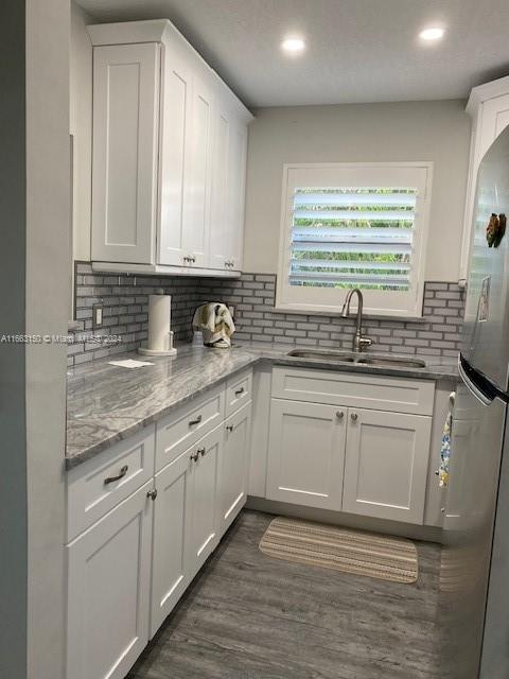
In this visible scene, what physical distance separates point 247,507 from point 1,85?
273 centimetres

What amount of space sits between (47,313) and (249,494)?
90.5 inches

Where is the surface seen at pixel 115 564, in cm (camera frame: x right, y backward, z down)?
(-42, -156, 67)

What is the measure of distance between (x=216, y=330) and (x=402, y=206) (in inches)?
55.1

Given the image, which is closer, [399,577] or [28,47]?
[28,47]

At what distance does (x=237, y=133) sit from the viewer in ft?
10.8

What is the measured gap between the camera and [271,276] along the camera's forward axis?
3570 mm

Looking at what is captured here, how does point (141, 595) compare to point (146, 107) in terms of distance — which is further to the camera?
point (146, 107)

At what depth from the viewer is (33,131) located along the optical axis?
107cm

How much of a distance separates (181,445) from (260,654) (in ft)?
2.81

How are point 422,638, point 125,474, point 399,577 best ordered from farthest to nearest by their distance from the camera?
point 399,577, point 422,638, point 125,474

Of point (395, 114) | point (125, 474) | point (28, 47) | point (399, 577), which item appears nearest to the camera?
point (28, 47)

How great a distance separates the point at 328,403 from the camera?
2996 millimetres

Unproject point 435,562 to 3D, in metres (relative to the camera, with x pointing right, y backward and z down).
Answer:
(0.95, -2.74, 1.17)

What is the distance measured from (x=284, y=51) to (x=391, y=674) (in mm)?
2780

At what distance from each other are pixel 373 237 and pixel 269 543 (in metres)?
1.95

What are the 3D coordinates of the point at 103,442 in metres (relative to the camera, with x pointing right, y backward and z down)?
(-0.41, -1.40, 0.28)

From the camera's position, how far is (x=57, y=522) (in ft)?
4.15

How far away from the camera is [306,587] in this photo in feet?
8.06

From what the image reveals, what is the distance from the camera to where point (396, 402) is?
290cm

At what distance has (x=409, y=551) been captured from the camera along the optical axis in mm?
2854

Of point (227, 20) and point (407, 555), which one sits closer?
point (227, 20)

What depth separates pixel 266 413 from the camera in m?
3.10
